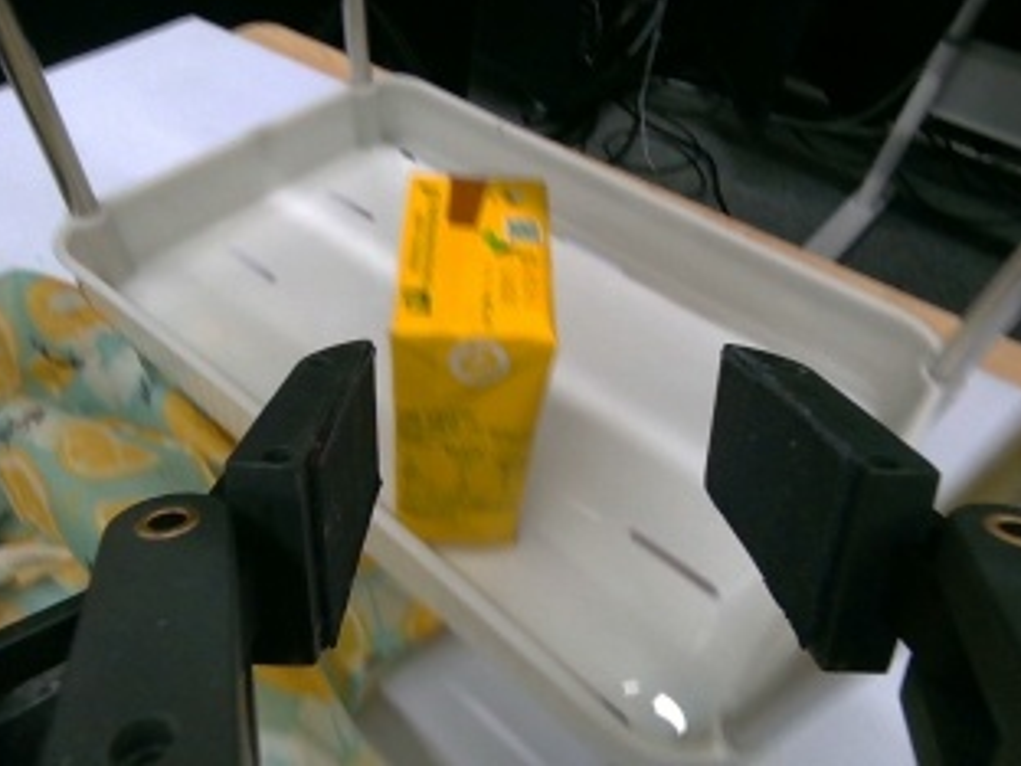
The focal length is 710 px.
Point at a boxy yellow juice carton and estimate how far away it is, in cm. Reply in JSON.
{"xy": [472, 315], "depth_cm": 17.2}
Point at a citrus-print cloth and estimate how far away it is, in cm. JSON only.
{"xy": [99, 440], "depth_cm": 22.2}
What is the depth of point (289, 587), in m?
0.07
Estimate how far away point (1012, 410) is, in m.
0.35
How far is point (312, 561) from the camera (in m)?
0.07
